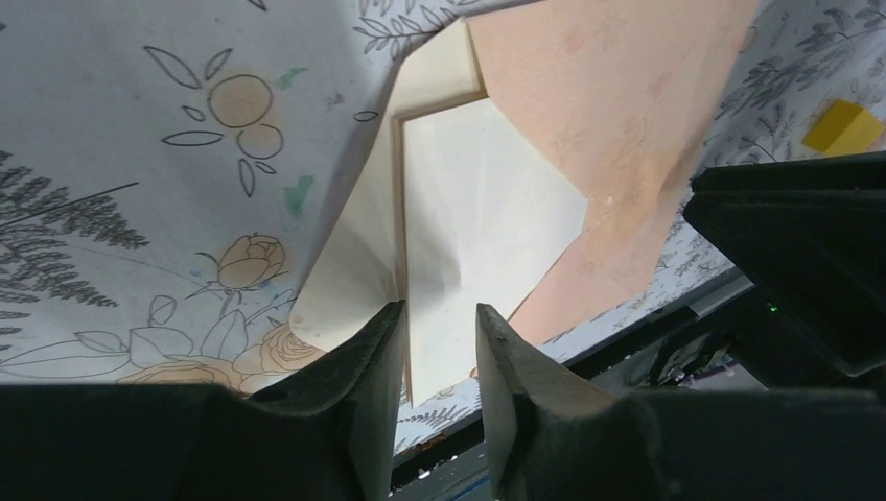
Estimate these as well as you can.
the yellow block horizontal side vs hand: right
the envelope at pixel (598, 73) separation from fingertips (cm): 8.9
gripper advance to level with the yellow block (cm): 11.1
